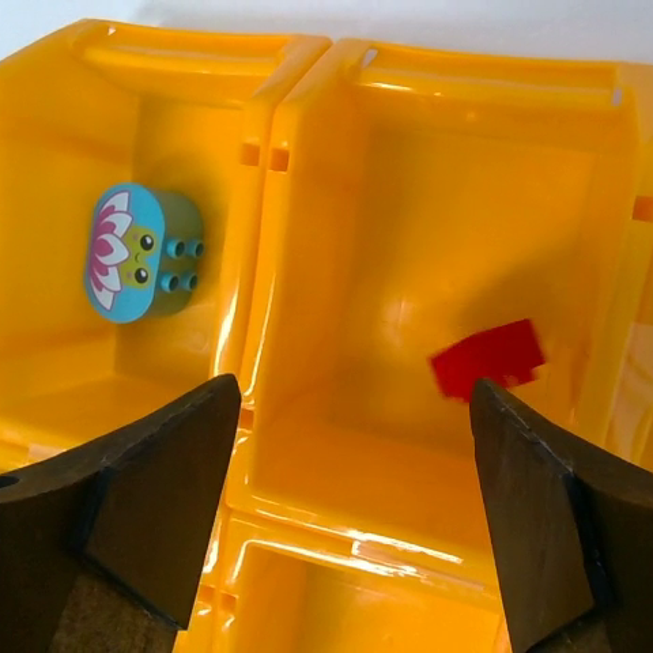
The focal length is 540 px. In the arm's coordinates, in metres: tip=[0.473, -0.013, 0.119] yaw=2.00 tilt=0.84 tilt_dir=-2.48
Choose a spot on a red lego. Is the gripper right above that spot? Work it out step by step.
Red lego: at (486, 359)
Spot straight below the gripper: (415, 351)
Gap right in the picture ≈ 0.033 m
Gap up in the picture ≈ 0.002 m
Picture right, in the arm's axes = (cos(yaw), sin(yaw)) = (cos(2.00), sin(2.00)) = (-0.416, 0.909)
Picture up, in the arm's axes = (-sin(yaw), cos(yaw)) = (-0.909, -0.416)
Move = gap right * picture right + gap up * picture up = 0.033 * (-0.416, 0.909) + 0.002 * (-0.909, -0.416) = (-0.016, 0.029) m
New position = tip + move = (0.473, -0.013) + (-0.016, 0.029) = (0.457, 0.016) m
Distance to move = sqrt((-0.016)^2 + 0.029^2) = 0.033 m
Lined up (within 0.02 m)? 0.033 >= 0.02, so no
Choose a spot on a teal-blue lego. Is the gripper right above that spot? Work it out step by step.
Teal-blue lego: at (140, 253)
Spot straight below the gripper: (415, 351)
Gap right in the picture ≈ -0.116 m
Gap up in the picture ≈ 0.044 m
Picture right, in the arm's axes = (cos(yaw), sin(yaw)) = (cos(2.00), sin(2.00)) = (-0.416, 0.909)
Picture up, in the arm's axes = (-sin(yaw), cos(yaw)) = (-0.909, -0.416)
Move = gap right * picture right + gap up * picture up = -0.116 * (-0.416, 0.909) + 0.044 * (-0.909, -0.416) = (0.008, -0.124) m
New position = tip + move = (0.473, -0.013) + (0.008, -0.124) = (0.481, -0.137) m
Distance to move = sqrt(0.008^2 + (-0.124)^2) = 0.124 m
Lined up (within 0.02 m)? 0.124 >= 0.02, so no
